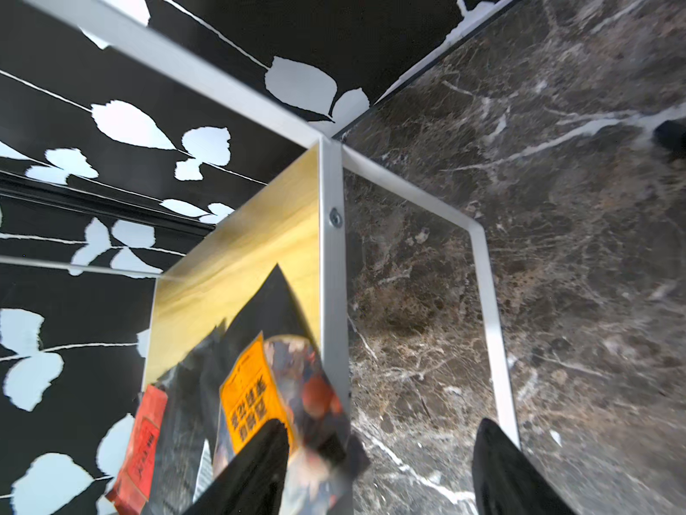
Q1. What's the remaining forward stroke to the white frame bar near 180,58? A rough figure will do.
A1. 0.05 meters

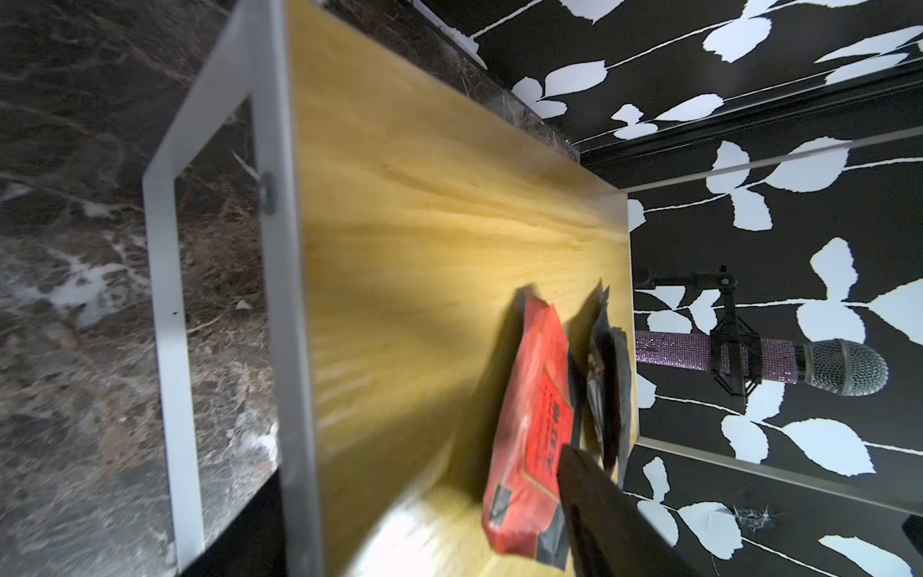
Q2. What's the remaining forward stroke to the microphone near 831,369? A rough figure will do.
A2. 0.18 meters

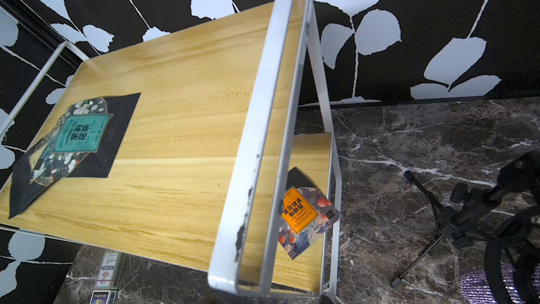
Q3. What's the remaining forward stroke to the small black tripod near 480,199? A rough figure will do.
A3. 0.13 meters

